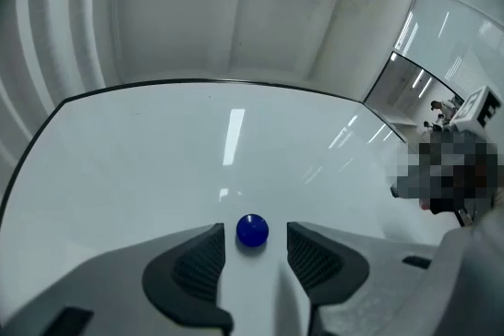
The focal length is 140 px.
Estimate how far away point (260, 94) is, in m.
0.34
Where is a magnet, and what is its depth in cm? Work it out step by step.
Position in the image: (252, 231)
Edges: (236, 231), (268, 231)
Span in the image = 268 - 236 = 32 px
True span: about 2.7 cm
Distance from the camera = focal length * true span / span in the image = 140 * 2.7 / 32 = 11.8 cm
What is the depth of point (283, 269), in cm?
10.8
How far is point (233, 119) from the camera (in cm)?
23.8
